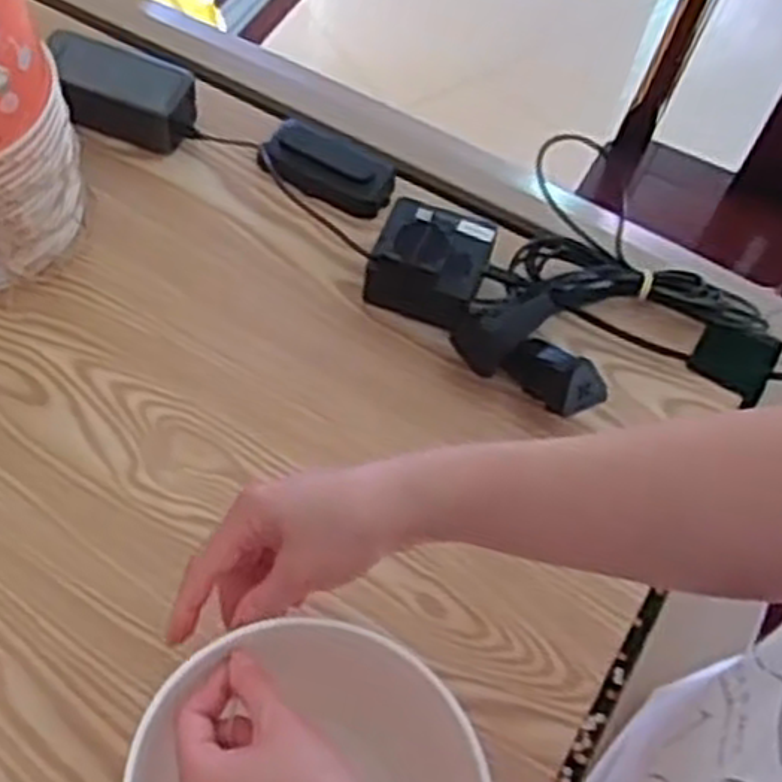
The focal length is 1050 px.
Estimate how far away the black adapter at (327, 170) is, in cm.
81.9
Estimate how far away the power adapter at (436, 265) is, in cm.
75.2
